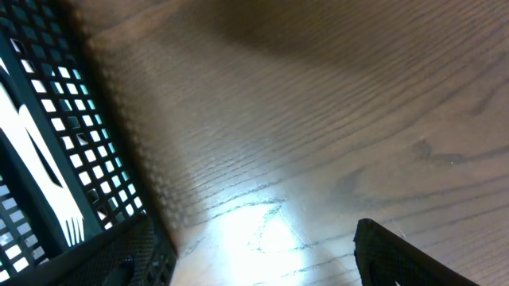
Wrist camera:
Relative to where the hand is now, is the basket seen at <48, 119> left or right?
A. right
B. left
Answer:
B
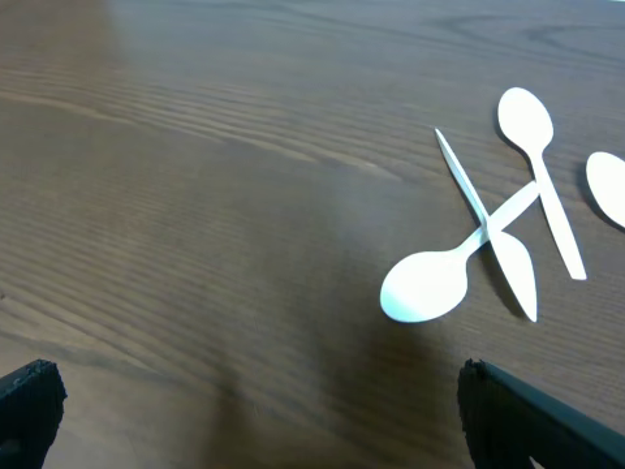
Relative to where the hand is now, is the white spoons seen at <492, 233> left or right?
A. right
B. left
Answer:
A
